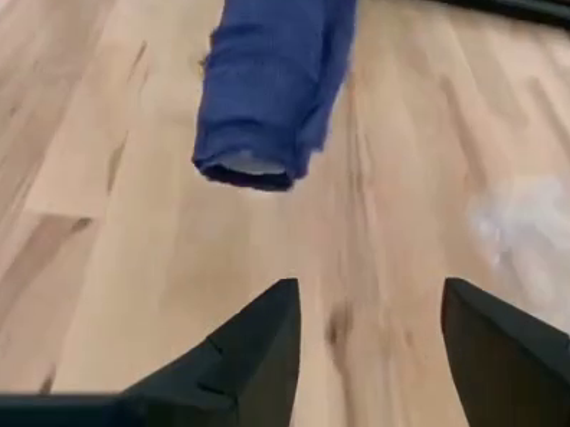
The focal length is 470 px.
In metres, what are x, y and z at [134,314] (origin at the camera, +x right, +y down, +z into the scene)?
(-0.078, 0.053, 0.253)

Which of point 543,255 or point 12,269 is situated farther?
point 543,255

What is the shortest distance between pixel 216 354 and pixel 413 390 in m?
0.208

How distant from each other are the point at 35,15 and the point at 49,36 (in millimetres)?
32

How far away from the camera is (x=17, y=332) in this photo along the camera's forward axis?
9.35 inches

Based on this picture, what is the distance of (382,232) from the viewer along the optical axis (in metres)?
0.316

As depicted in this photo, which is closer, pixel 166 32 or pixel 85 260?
pixel 85 260

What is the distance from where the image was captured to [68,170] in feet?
1.013

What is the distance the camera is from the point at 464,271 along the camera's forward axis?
30.5 cm

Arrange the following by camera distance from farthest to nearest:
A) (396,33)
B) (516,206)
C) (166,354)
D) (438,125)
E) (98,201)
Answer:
(396,33) > (438,125) > (516,206) > (98,201) > (166,354)

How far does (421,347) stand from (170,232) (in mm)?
164

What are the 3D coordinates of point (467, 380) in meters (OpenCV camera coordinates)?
(0.036, 0.033, 0.088)

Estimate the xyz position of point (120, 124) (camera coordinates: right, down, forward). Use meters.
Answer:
(-0.114, -0.063, 0.342)

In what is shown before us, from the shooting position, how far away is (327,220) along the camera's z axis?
1.034ft

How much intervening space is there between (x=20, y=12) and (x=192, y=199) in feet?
0.790

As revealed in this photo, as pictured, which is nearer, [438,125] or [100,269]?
[100,269]

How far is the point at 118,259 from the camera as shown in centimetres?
27.3

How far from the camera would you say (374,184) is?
0.345 m

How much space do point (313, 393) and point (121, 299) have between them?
0.112 meters

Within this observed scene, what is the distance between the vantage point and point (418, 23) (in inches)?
20.56

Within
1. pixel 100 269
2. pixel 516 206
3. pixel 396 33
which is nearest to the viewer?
pixel 100 269

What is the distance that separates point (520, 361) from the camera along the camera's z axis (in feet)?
0.221

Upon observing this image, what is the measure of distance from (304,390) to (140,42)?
0.318 meters
